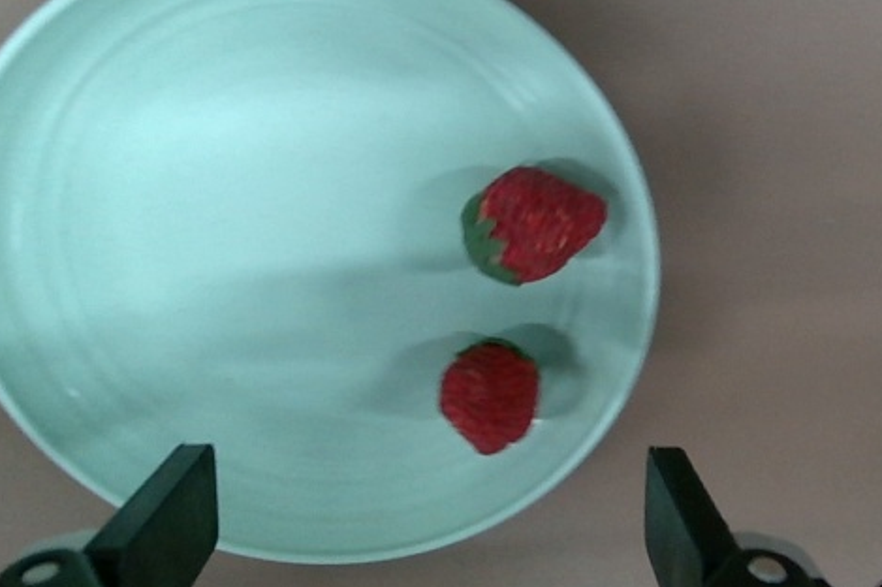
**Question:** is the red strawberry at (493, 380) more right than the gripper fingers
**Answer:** yes

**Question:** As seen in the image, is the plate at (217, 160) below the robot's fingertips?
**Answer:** No.

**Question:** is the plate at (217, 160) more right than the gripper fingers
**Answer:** no

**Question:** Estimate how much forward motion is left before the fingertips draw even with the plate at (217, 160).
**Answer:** The plate at (217, 160): 6 centimeters.

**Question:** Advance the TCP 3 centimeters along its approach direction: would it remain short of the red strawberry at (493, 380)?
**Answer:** yes

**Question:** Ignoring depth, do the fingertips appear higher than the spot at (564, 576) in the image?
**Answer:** Yes.

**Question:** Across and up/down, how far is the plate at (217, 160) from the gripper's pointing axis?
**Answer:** Move the gripper 7 centimeters left and 7 centimeters up.

